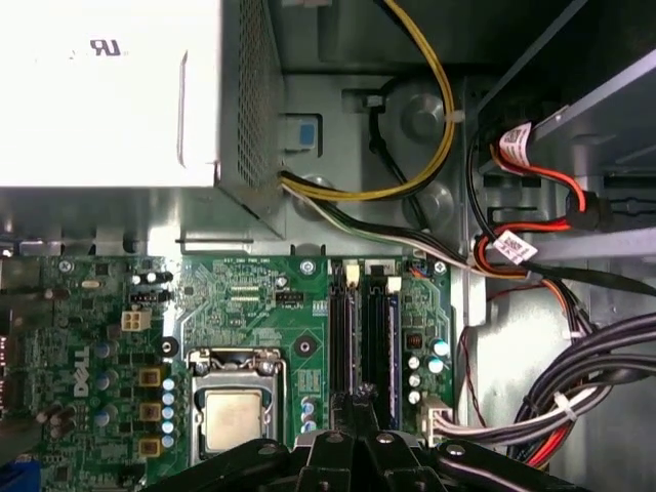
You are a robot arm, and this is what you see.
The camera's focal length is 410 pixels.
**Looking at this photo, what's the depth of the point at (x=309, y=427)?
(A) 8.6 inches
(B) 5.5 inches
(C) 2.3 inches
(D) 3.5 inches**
A

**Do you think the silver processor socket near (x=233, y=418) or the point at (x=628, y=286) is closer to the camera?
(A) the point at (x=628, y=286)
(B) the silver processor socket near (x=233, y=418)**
A

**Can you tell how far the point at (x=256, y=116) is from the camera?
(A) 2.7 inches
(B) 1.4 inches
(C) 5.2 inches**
C

